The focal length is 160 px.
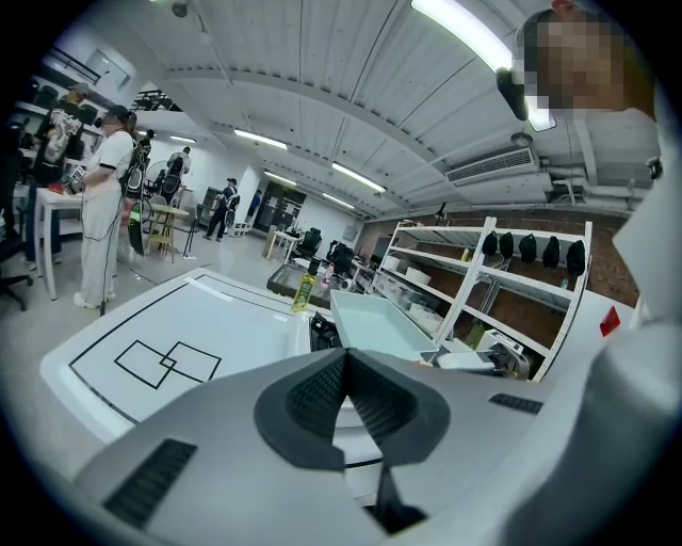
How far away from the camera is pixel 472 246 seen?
205.4 cm

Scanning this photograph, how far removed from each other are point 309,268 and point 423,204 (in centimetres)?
424.9

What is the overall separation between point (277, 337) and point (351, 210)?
5.065 meters

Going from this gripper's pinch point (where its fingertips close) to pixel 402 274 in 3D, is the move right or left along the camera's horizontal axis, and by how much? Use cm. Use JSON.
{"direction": "right", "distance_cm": 91.9}

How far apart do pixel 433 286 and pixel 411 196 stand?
2.390m

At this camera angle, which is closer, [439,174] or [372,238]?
[439,174]

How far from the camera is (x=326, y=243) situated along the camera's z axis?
5095mm

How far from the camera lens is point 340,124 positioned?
2078 mm

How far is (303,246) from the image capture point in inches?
188.59

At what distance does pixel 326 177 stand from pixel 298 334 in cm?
502.0

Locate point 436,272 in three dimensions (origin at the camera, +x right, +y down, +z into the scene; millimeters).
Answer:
(1640, 3, 2657)

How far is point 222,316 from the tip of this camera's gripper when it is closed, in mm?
403

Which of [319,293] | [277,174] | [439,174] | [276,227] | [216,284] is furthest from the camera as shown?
[277,174]

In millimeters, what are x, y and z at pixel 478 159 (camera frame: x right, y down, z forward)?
(1828, -1538, 1539)

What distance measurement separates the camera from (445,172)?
2.006m

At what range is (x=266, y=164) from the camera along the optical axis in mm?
4166

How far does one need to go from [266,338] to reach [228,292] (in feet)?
0.756

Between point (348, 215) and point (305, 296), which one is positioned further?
point (348, 215)

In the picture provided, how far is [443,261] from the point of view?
1939mm

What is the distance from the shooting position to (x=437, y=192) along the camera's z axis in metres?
2.913

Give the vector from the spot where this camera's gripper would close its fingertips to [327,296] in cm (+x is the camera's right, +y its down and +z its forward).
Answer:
(-13.7, 13.7, 111.6)

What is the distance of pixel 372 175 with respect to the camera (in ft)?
11.308

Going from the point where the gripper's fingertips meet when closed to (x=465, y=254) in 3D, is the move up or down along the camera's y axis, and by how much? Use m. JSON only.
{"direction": "up", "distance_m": 0.290}

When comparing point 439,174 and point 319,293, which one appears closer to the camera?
point 319,293

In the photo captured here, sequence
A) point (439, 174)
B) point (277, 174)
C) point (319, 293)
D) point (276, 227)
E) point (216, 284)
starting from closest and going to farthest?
1. point (216, 284)
2. point (319, 293)
3. point (439, 174)
4. point (276, 227)
5. point (277, 174)

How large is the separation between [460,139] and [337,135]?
2.057 m

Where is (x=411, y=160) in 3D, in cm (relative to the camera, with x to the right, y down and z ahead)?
(116.4, -193.7, 234.7)
